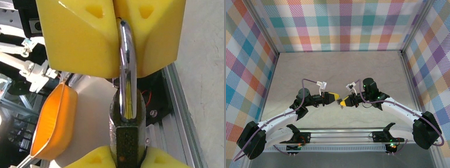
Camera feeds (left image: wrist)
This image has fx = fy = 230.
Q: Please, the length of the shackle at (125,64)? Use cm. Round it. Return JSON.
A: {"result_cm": 3}
